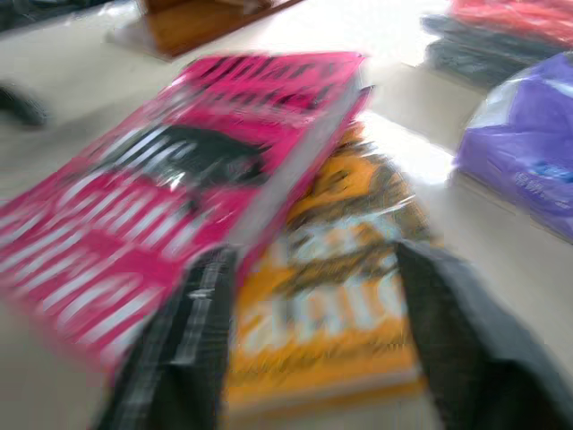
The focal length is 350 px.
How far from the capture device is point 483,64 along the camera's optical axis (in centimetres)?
24.9

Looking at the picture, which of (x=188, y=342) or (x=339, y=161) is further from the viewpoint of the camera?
(x=339, y=161)

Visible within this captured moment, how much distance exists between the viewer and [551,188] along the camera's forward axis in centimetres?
15.9

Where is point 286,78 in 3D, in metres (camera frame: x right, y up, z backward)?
(0.003, 0.081, -0.208)

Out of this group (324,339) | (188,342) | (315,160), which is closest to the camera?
(188,342)

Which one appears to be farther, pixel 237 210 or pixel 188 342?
pixel 237 210

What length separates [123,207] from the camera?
16.4 centimetres

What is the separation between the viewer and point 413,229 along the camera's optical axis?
0.166 meters

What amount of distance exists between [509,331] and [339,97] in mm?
151

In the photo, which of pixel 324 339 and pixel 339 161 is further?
pixel 339 161

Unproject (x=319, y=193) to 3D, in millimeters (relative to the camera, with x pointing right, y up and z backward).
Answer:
(20, 11, -187)

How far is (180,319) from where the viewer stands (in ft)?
0.216

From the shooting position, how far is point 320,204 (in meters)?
0.181

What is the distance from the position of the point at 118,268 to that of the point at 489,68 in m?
0.268

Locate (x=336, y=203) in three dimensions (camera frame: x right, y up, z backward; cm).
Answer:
(2.7, 0.6, -18.0)

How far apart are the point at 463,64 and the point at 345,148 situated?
0.133 metres

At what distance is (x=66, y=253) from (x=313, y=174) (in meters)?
0.120

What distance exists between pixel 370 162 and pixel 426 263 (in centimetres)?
12.8

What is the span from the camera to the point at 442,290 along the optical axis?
0.073 metres

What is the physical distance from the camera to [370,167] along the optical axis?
198mm

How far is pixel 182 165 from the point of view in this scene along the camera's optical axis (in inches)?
6.81

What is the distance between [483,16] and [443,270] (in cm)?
25.1

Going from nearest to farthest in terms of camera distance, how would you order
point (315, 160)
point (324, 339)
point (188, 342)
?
point (188, 342) → point (324, 339) → point (315, 160)
